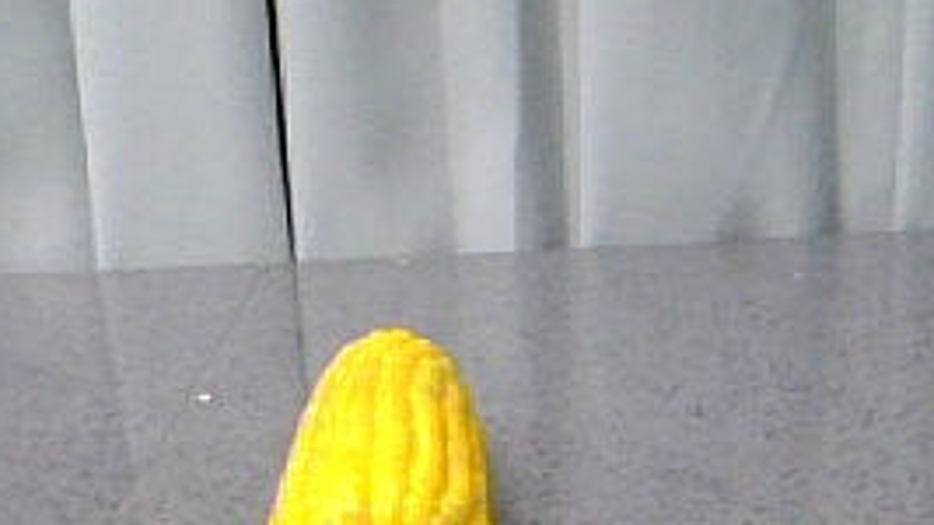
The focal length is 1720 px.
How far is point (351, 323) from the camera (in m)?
0.676
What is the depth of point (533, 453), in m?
0.520
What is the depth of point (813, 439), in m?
0.517
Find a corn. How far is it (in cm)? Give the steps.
Position in the image: (383, 523)
Opposite edges: (278, 498), (487, 498)
Span in the image = 487 - 278 = 209 px
Physical span ≈ 4.8 cm
Depth = focal length × physical span / span in the image = 1720 × 4.8 / 209 = 39.5 cm
